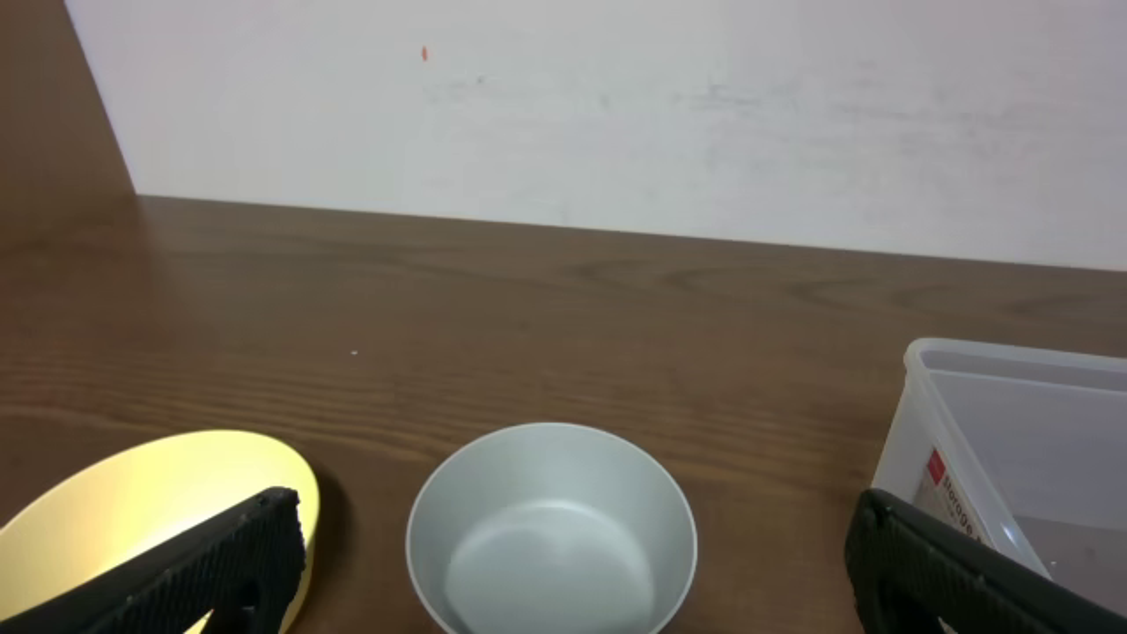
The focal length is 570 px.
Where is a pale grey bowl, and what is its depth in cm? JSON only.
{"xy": [553, 530], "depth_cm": 28.7}
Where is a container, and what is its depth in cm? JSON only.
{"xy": [1004, 457], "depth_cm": 29.5}
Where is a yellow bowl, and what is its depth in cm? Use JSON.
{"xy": [159, 486], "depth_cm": 26.8}
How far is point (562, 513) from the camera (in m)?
0.295
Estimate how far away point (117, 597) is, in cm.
6.1
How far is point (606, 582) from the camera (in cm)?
26.5
